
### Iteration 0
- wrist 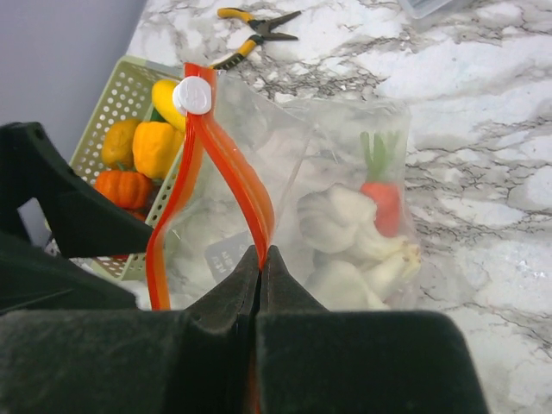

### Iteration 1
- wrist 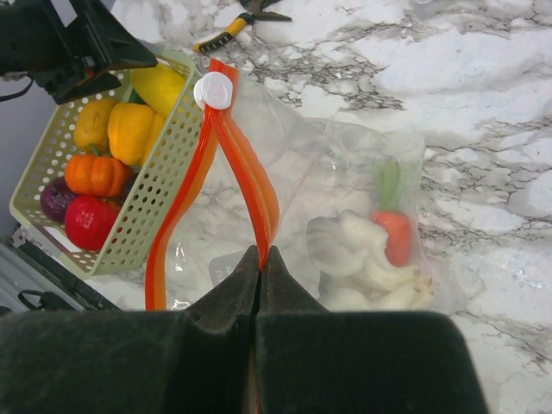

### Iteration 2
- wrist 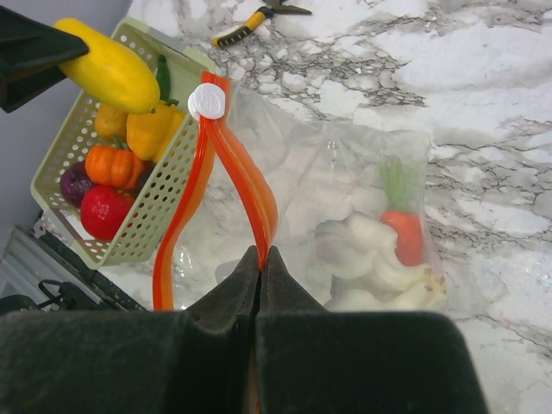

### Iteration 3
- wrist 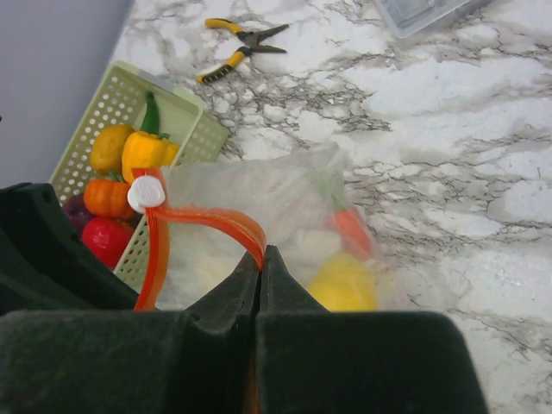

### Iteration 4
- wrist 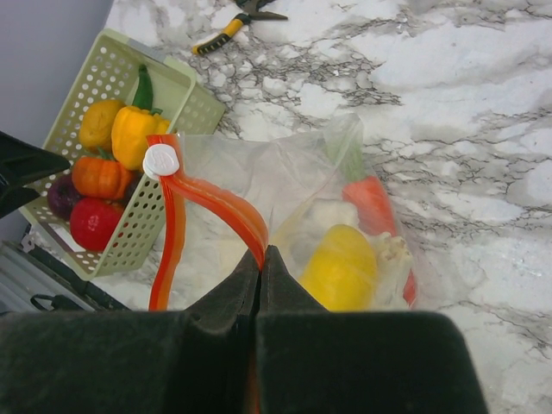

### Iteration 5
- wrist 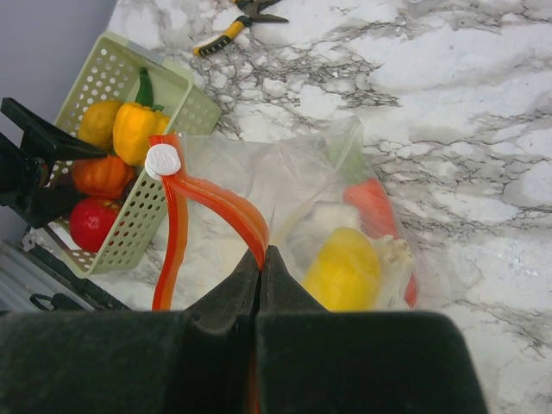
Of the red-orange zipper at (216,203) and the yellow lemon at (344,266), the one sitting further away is the yellow lemon.
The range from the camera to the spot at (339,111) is 410 millimeters.
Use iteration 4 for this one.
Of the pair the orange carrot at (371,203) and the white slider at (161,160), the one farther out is the orange carrot.
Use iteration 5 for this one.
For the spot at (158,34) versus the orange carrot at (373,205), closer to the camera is the orange carrot at (373,205).
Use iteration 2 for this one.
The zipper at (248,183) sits 132 millimeters from the camera.
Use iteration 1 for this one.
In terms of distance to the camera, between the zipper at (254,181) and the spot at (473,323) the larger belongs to the spot at (473,323).
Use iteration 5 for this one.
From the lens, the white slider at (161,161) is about 147 millimeters away.
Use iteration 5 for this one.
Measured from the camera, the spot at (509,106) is 339 millimeters away.
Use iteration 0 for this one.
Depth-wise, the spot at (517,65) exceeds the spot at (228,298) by 270 millimeters.
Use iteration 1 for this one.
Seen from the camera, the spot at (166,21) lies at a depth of 540 millimeters.
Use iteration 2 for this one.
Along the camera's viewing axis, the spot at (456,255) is 327 millimeters out.
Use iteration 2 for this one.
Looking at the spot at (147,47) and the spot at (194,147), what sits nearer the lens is the spot at (194,147).
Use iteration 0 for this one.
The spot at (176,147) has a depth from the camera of 488 millimeters.
